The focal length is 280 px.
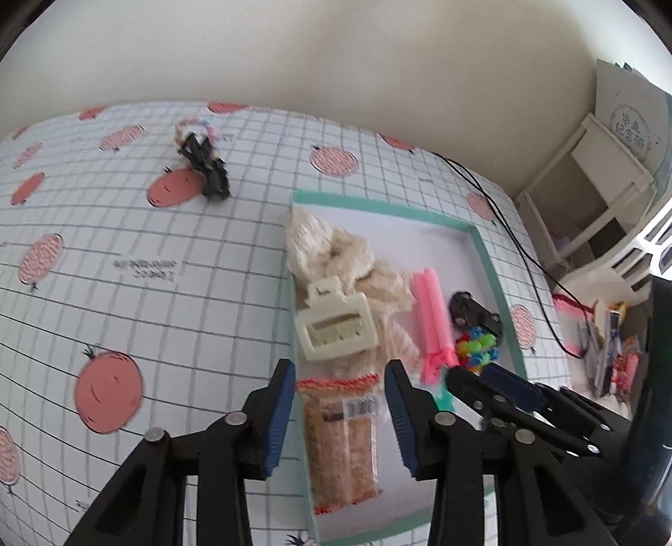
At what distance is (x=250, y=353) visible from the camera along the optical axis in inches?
7.55

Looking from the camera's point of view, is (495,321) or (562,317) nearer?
(495,321)

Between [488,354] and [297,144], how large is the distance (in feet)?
1.09

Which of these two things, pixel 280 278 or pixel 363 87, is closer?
pixel 280 278

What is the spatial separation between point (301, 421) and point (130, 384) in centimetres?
13.1

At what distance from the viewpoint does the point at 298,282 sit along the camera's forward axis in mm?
198

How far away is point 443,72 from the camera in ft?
1.16

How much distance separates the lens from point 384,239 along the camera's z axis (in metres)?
0.29

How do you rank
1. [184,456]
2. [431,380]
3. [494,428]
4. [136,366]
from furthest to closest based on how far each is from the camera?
1. [431,380]
2. [136,366]
3. [494,428]
4. [184,456]

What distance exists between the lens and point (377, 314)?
195 millimetres

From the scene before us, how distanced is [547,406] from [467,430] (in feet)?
0.40

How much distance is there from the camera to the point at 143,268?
0.649 ft

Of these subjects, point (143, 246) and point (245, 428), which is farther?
point (143, 246)

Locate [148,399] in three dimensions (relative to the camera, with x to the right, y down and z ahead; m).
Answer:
(-0.136, 0.087, 0.148)

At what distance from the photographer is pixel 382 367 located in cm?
18.2

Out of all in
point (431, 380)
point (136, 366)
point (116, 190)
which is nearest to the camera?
point (136, 366)

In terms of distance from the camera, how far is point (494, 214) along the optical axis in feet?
1.35

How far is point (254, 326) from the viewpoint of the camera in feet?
0.67

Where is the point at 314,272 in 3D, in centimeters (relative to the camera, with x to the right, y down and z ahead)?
(-1.5, -0.1, 19.8)

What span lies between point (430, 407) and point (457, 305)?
183 millimetres

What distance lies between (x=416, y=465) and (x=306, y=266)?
0.501ft

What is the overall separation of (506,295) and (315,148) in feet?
1.06

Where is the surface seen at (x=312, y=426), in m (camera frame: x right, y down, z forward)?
(-0.014, 0.092, 0.146)
